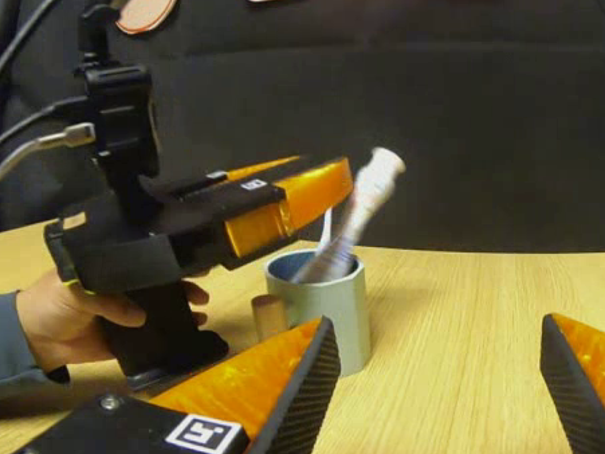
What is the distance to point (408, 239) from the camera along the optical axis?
576mm

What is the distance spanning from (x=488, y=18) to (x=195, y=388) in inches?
18.68

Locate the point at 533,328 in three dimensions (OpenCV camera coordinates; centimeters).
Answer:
(19.4, 11.3, 33.6)

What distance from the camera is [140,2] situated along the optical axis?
631 mm

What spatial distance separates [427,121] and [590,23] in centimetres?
23.7

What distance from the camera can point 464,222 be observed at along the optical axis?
0.527 m

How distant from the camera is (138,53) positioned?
0.671 m

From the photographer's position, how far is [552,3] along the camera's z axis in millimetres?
343

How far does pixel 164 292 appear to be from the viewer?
0.827 ft

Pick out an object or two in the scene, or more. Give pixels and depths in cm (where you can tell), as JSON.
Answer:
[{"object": "wooden desk", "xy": [482, 423], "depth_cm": 24.0}, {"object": "slanting toothpaste tube", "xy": [361, 202]}]

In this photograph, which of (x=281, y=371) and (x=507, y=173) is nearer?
(x=281, y=371)

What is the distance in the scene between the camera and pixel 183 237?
218mm

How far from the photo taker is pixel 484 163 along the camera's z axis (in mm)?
475

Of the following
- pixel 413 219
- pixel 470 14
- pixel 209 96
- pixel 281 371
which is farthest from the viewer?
pixel 209 96

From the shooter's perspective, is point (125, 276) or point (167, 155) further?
point (167, 155)

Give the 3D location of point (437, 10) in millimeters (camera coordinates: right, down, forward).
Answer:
(143, -277, 410)

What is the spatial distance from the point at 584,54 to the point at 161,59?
0.632 m

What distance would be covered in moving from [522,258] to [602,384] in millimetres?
446
